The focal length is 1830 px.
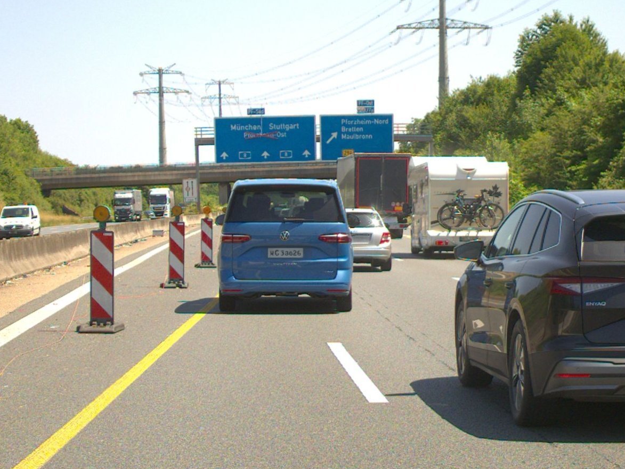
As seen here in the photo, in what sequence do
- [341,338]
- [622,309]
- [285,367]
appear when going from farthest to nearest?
[341,338] > [285,367] > [622,309]

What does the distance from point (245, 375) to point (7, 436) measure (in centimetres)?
450

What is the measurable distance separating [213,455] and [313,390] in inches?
151

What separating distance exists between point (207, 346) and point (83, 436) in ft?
25.1

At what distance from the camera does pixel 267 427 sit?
488 inches

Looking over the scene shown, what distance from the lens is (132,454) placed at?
36.4ft

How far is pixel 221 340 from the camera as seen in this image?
2051 cm

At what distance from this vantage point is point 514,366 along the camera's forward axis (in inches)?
512

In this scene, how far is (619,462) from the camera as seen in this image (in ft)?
35.8

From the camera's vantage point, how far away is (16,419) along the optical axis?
12882 millimetres

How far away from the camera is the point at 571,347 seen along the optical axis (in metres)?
11.3

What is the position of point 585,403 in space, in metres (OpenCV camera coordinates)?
(1.68, 1.04, 11.28)

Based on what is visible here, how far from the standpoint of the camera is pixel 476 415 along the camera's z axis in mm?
13251

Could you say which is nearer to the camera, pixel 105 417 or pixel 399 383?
pixel 105 417

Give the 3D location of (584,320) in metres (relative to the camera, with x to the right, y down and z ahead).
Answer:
(1.66, 0.52, 11.16)

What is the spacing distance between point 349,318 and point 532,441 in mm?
12758

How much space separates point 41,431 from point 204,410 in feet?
5.50

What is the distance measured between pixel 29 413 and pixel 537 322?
3.77 meters

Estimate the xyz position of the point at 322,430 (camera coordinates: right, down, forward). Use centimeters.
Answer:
(7, 131, 1225)

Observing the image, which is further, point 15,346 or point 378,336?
point 378,336

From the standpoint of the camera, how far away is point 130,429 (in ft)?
40.4

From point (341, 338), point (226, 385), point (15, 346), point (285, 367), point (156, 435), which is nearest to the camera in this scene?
point (156, 435)
